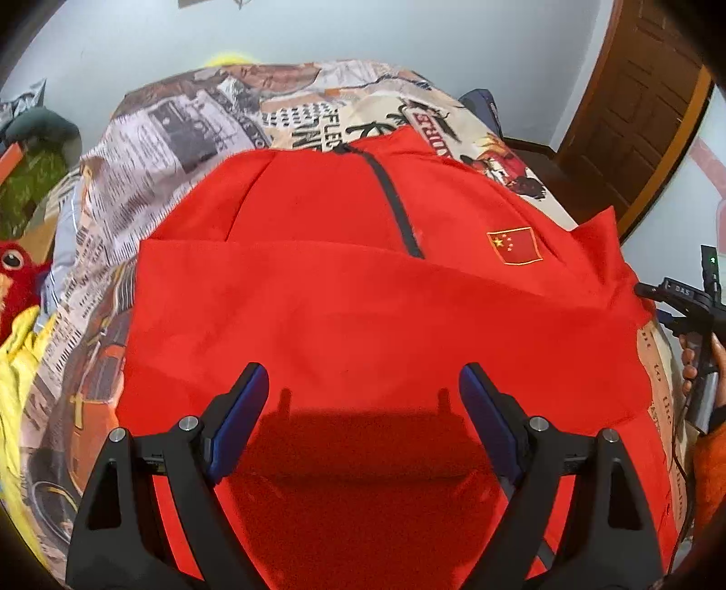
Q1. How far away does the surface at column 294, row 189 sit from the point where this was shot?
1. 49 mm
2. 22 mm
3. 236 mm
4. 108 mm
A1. 3

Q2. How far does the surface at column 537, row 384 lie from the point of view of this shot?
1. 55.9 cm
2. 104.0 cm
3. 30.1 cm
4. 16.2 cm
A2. 4

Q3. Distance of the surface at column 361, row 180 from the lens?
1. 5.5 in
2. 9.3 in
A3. 2

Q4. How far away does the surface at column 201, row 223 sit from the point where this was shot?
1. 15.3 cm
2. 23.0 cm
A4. 2

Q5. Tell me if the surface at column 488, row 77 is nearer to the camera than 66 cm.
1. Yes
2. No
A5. 2

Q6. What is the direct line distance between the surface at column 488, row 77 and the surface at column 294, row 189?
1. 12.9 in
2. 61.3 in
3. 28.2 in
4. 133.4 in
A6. 2

